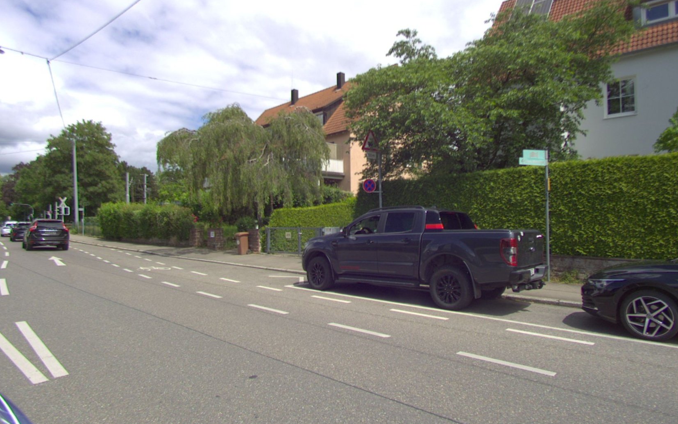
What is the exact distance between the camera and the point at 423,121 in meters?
10.8

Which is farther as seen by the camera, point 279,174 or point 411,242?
point 279,174

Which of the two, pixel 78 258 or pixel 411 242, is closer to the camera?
pixel 411 242

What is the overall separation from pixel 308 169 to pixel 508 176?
1302 centimetres

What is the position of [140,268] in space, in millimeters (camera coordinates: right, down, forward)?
(-6682, 1859, 13717)

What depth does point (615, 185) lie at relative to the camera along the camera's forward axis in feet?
29.2

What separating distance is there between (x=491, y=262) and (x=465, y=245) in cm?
51

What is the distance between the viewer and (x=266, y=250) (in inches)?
672

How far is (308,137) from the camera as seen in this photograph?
17894 millimetres

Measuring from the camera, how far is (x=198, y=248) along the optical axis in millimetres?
20974

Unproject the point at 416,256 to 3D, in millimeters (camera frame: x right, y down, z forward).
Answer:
(1429, 805, 7567)

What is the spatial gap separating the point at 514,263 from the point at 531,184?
14.3 ft

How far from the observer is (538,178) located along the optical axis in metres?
10.0

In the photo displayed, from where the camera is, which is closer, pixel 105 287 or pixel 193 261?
pixel 105 287

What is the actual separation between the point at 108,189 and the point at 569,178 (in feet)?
234

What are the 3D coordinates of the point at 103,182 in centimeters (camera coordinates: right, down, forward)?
(-3843, -464, 6644)

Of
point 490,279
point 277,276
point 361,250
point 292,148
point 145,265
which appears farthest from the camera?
point 292,148

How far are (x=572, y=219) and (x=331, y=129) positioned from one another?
71.0 ft

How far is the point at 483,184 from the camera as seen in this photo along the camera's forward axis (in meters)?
10.9

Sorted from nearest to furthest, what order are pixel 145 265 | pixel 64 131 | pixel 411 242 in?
pixel 411 242, pixel 145 265, pixel 64 131

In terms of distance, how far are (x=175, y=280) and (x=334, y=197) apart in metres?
16.0

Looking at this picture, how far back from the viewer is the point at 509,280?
20.8 feet

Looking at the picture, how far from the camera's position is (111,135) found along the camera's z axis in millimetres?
69227
